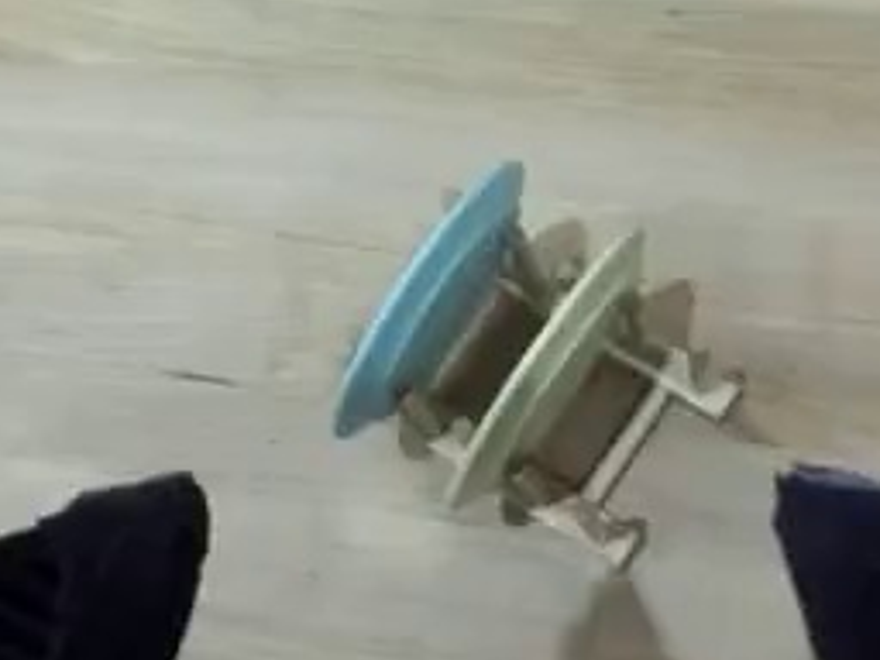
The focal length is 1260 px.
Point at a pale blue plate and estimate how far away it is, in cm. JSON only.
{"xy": [441, 290], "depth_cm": 39.9}
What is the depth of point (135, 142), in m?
0.554
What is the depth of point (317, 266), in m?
0.524
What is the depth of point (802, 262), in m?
0.488
